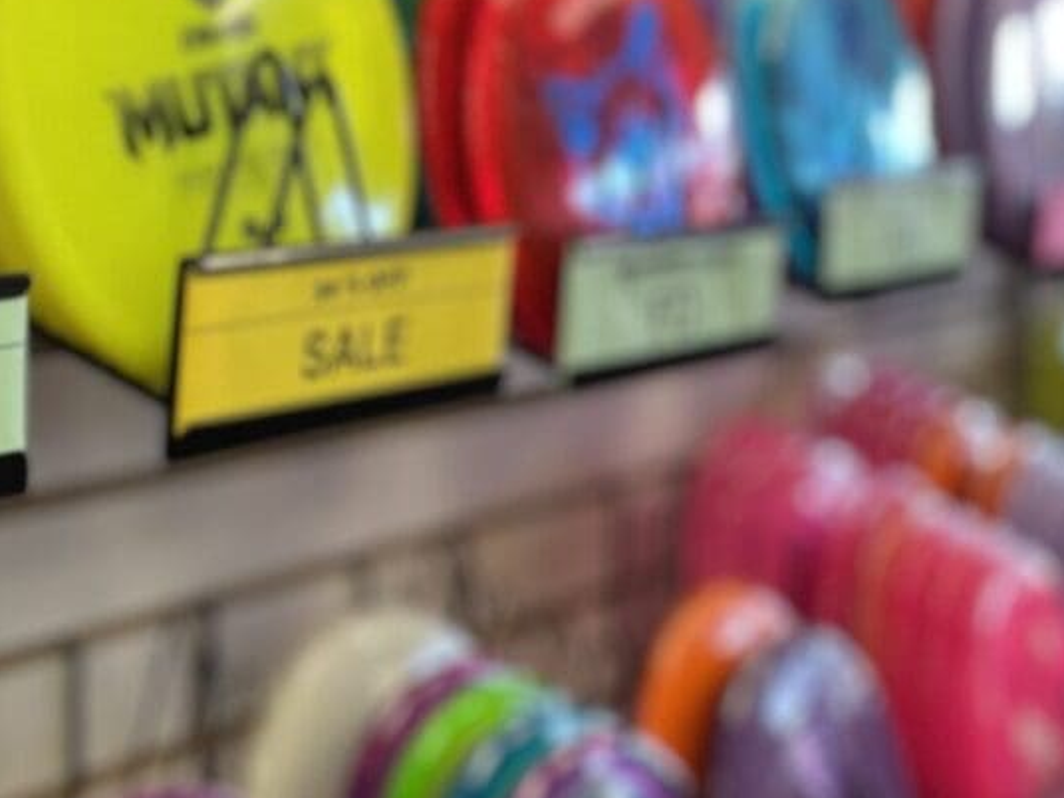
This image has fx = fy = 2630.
### What depth would a depth sensor at the camera report for the yellow sale tag at pixel [334, 332]? In cm, please.
94.2

